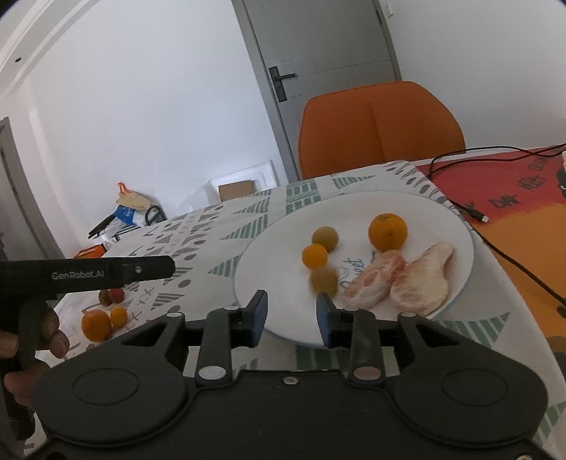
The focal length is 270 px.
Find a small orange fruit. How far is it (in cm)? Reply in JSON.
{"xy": [315, 256], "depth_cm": 24.3}
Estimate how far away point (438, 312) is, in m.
0.128
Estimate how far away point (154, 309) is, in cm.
27.3
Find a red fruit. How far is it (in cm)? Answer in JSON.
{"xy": [120, 296], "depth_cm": 30.6}
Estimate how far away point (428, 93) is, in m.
0.605
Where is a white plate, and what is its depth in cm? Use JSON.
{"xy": [270, 264], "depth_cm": 25.0}
